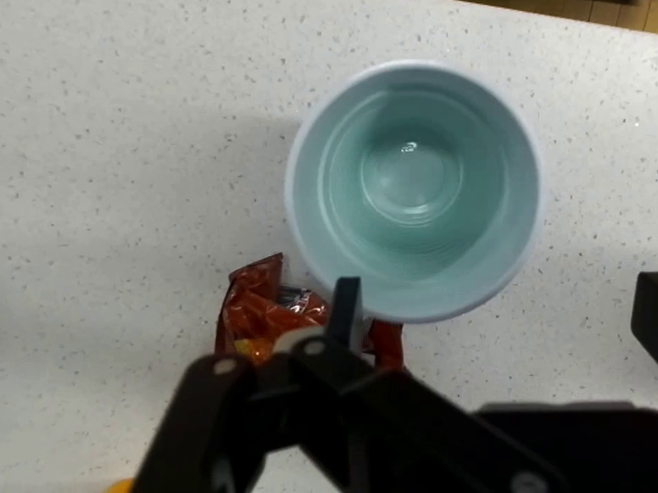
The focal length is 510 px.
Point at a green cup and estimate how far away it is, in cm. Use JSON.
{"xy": [412, 185], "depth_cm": 29.9}
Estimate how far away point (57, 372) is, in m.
0.34
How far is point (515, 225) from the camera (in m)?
0.20
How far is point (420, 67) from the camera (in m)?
0.18
